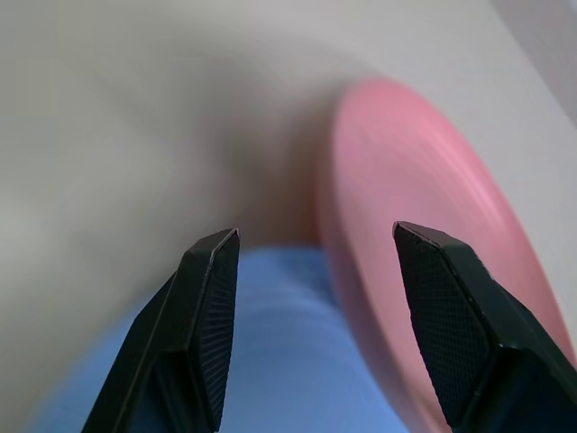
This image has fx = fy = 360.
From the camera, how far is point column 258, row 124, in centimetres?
Approx. 18.7 cm
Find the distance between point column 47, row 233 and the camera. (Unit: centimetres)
Approx. 12.5 cm
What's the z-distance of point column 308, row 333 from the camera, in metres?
Approx. 0.149 m
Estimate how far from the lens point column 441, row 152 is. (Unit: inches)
Approx. 9.7 in
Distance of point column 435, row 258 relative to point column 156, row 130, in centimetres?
Approx. 13.0 cm
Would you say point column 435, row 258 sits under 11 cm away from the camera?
Yes
